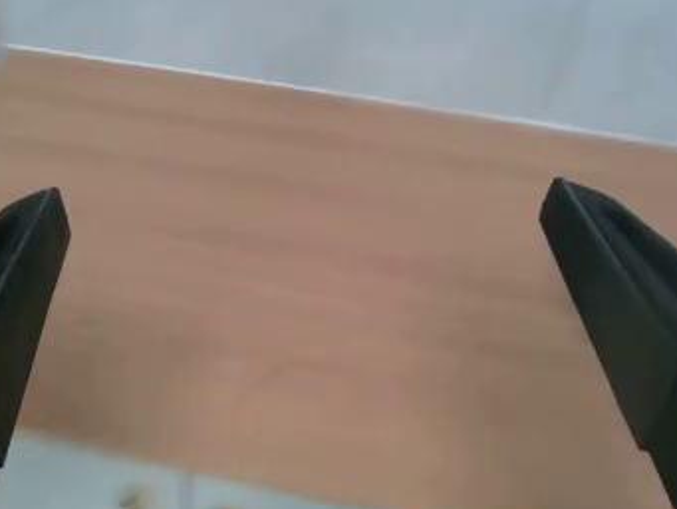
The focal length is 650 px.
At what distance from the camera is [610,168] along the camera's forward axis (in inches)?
35.26

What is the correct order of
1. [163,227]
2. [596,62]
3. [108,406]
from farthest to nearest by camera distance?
[596,62] > [163,227] > [108,406]

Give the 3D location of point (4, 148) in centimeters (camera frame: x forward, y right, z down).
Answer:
(70.8, -38.6, -12.4)

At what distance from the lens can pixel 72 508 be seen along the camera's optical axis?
1.868ft

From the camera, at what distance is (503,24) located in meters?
0.861

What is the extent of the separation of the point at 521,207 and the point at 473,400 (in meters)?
0.305

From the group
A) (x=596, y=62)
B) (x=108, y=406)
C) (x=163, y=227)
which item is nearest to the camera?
(x=108, y=406)

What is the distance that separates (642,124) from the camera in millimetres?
950

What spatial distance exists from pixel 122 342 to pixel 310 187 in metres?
0.298

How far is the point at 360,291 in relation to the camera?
652 mm

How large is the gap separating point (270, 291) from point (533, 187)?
0.373 metres

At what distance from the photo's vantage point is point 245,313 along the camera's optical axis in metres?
0.604

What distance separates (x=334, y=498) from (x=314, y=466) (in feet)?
0.093

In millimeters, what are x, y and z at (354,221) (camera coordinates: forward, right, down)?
(728, 17, -38)

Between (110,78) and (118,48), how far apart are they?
0.350 ft

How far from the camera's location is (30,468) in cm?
52.4

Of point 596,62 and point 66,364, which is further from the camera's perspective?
point 596,62

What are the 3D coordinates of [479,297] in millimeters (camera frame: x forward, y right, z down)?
(680, 141, 42)

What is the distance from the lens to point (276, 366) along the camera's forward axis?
56.8 cm

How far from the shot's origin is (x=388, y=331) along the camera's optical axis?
623 mm

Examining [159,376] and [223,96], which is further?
[223,96]

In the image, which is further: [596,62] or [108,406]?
[596,62]

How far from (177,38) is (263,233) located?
0.394 meters
